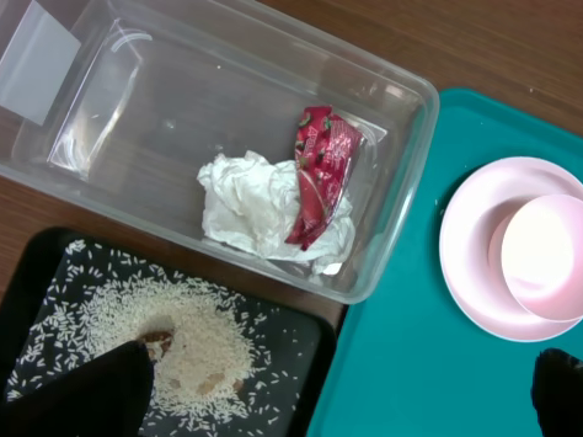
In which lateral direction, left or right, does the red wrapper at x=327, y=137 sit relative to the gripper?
For the red wrapper at x=327, y=137, it's left.
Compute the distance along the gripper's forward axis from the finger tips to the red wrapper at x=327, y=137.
28.5 centimetres in the pointing direction.
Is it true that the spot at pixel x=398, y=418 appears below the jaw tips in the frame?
Yes.
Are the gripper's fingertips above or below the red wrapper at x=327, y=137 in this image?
The gripper's fingertips appear below the red wrapper at x=327, y=137 in the image.
